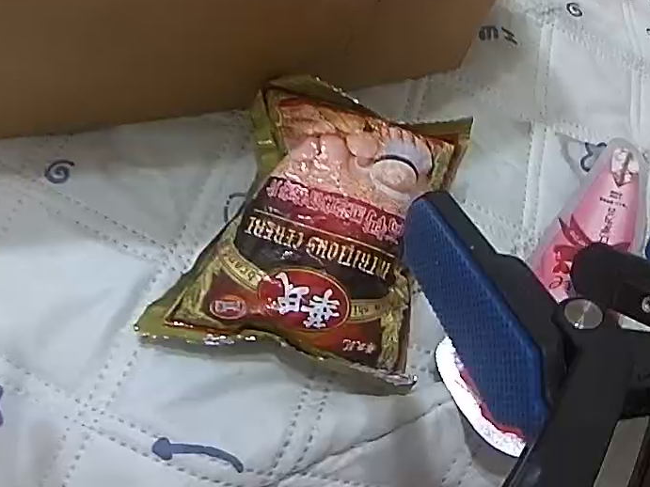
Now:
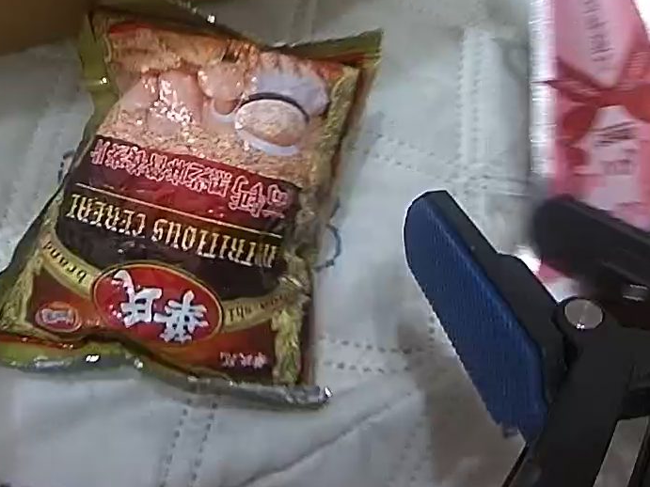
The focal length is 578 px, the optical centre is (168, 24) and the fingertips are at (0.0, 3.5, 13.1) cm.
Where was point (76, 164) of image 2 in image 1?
[251, 198]
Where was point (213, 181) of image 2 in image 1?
[353, 212]
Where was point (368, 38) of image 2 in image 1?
[462, 123]
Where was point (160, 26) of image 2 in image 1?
[318, 104]
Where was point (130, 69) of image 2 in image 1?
[298, 131]
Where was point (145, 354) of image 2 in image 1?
[286, 340]
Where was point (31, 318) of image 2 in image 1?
[205, 308]
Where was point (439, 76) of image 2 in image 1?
[511, 160]
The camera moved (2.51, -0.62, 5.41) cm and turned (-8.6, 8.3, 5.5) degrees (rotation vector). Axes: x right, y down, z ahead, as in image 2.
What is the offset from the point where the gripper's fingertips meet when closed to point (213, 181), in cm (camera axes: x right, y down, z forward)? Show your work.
Match in image 1: (353, 212)
Lens distortion: too large to triangulate
Estimated depth ≈ 11.5 cm
Right of the camera = (x - centre x) × depth / focal length = (213 - 168) × 11.5 / 578 = 0.9 cm
Down from the camera = (y - centre y) × depth / focal length = (181 - 24) × 11.5 / 578 = 3.1 cm
Offset = (right, down, depth) - fingertips = (0.9, 3.1, 11.5) - (0.0, 3.5, 13.1) = (0.9, -0.4, -1.6) cm
Between the fingers? yes
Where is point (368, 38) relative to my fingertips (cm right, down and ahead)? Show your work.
Match in image 1: (462, 123)
Lens distortion: too large to triangulate
Estimated depth ≈ 13.8 cm
Right of the camera ≈ 5.0 cm
Down from the camera ≈ 0.3 cm
Offset = (right, down, depth) - fingertips = (5.0, 0.3, 13.8) - (0.0, 3.5, 13.1) = (5.0, -3.2, 0.7) cm
Between the fingers? no
